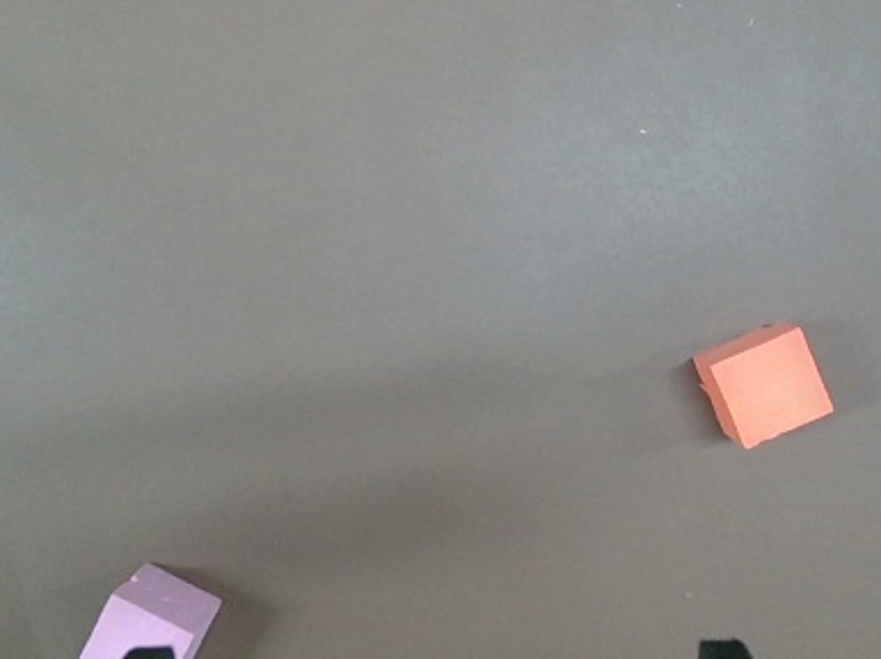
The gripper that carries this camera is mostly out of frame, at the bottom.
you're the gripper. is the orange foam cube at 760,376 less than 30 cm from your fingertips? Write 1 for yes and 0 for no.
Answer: 0
